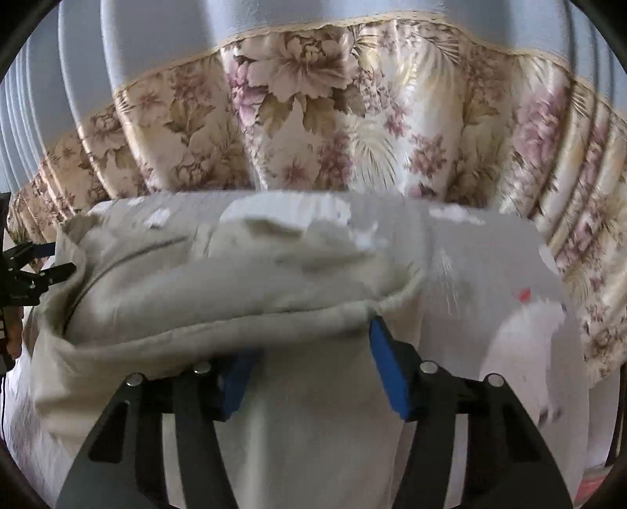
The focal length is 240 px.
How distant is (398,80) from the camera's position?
22.1 centimetres

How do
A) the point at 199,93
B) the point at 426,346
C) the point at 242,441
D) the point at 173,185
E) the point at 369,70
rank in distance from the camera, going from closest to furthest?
the point at 242,441 < the point at 426,346 < the point at 369,70 < the point at 199,93 < the point at 173,185

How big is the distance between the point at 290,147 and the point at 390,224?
210mm

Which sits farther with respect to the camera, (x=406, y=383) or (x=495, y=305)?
(x=495, y=305)

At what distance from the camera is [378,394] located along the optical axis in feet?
0.461

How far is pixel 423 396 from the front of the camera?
0.064 m

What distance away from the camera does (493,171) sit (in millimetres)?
303

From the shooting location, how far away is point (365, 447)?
11.6cm

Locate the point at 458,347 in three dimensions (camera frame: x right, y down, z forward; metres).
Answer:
(0.112, 0.071, 0.154)

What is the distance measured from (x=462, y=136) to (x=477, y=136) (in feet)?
0.105

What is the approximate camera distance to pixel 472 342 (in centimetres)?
15.4

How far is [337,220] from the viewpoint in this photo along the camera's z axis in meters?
0.276

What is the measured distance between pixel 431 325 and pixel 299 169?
324 millimetres

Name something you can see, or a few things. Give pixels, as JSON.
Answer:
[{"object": "polar bear", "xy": [520, 352]}]

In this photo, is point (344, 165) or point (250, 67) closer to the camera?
point (250, 67)

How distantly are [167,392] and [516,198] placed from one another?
407 millimetres

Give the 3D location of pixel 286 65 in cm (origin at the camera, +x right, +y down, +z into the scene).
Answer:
(-3.9, -27.1, 26.2)

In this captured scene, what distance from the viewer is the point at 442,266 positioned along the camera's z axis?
0.211 metres
